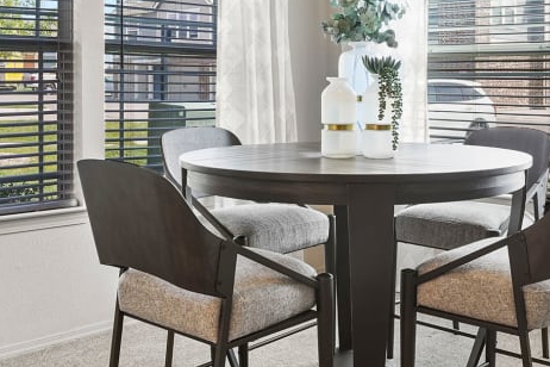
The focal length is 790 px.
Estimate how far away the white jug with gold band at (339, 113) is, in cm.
273.4
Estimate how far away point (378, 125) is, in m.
2.697
